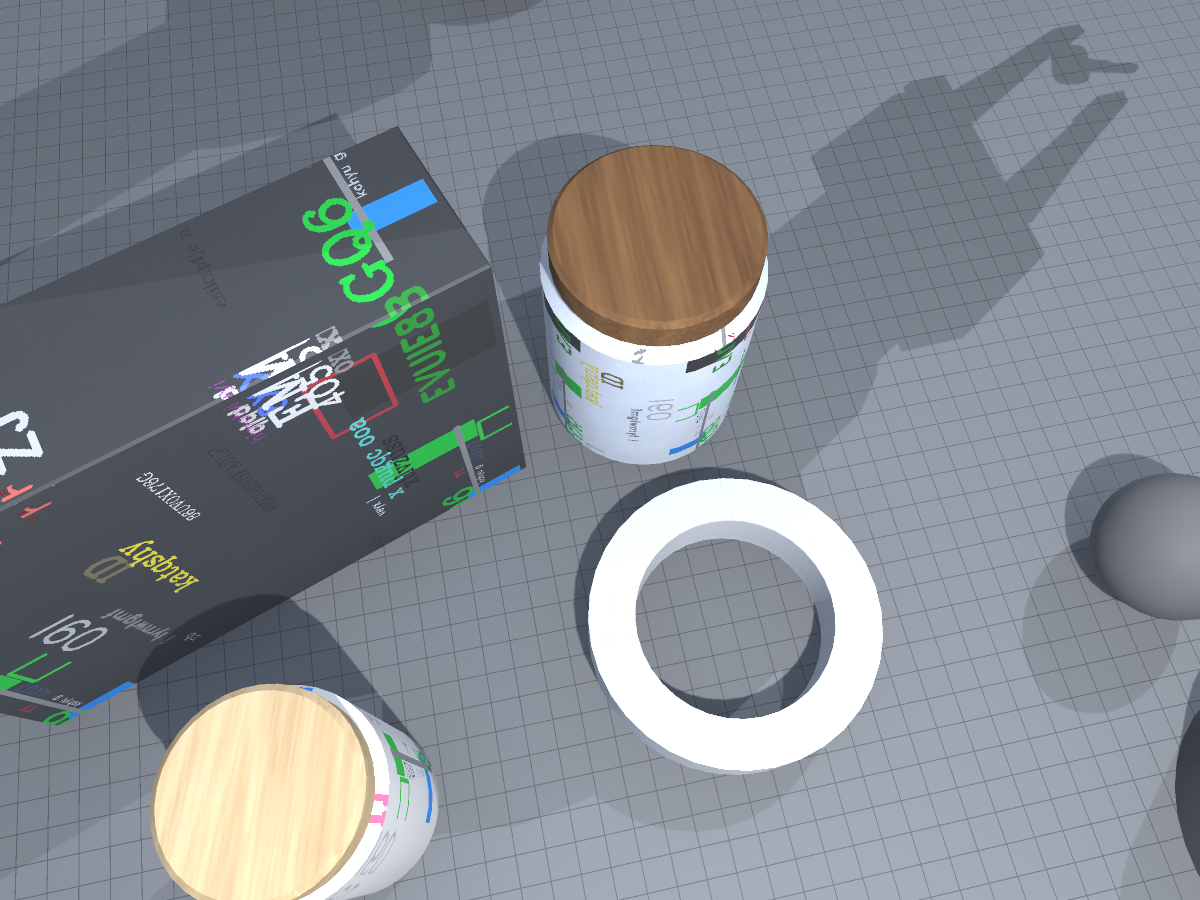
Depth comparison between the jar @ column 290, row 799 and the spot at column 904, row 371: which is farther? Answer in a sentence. The farther one is the spot at column 904, row 371.
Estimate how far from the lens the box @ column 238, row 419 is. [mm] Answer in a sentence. The depth is 255 mm.
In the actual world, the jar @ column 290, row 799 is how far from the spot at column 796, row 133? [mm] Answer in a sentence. The distance is about 387 mm.
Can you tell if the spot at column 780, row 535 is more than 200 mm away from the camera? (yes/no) yes
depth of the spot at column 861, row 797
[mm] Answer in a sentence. I'd say 351 mm.
